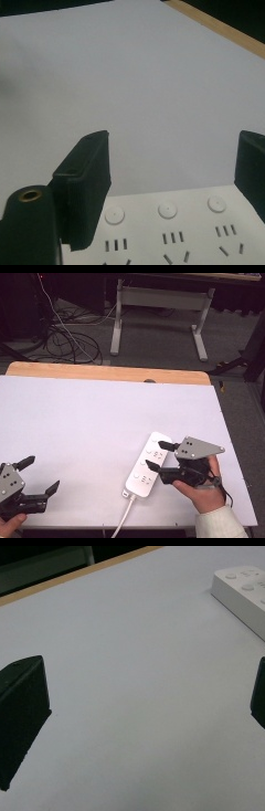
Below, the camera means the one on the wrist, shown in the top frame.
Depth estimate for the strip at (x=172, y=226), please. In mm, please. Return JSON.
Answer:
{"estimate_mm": 184}
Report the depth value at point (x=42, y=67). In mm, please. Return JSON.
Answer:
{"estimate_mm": 382}
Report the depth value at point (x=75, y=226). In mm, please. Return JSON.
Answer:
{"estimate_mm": 72}
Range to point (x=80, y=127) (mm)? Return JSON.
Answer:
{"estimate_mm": 298}
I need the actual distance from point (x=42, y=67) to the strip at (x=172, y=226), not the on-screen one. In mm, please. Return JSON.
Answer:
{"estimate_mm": 314}
